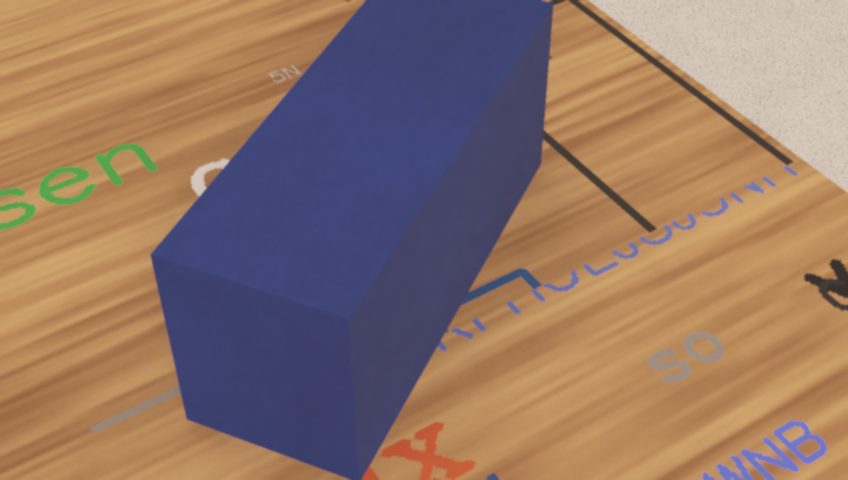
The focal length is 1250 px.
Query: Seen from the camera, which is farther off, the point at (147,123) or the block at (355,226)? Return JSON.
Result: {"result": "point at (147,123)"}
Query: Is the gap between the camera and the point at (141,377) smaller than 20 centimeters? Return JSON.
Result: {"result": false}
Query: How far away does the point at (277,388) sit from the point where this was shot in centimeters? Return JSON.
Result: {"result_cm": 26.3}
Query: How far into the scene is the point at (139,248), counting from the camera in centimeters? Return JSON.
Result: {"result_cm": 32.9}
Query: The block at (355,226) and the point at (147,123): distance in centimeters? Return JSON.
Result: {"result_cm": 13.3}
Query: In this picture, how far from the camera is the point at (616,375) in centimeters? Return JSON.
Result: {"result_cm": 29.6}
